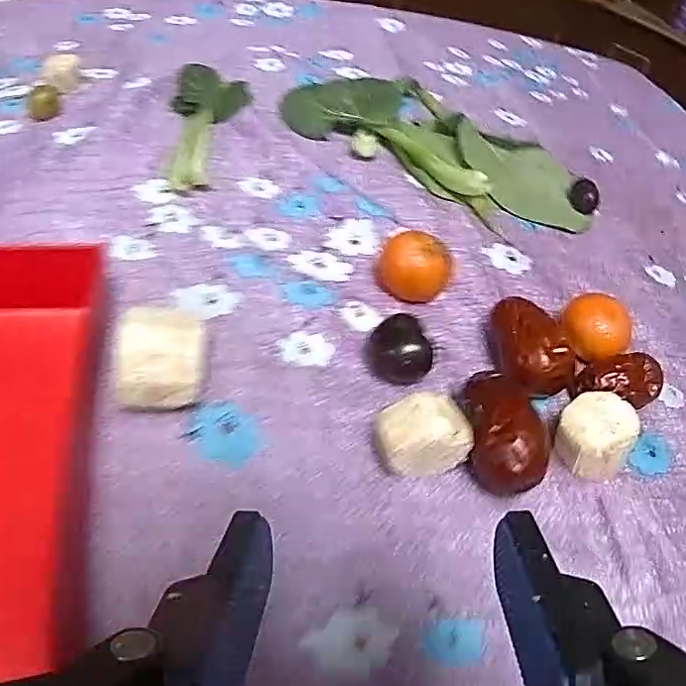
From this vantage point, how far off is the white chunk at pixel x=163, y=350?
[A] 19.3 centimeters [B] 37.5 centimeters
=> A
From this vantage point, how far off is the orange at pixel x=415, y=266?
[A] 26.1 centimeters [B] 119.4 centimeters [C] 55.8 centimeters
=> A
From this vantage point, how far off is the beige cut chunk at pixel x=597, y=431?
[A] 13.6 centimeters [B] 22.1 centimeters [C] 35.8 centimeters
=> B
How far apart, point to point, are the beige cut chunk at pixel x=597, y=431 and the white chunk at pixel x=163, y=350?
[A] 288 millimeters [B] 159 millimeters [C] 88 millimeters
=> B
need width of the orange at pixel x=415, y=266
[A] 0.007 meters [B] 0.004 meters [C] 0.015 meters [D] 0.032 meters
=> D
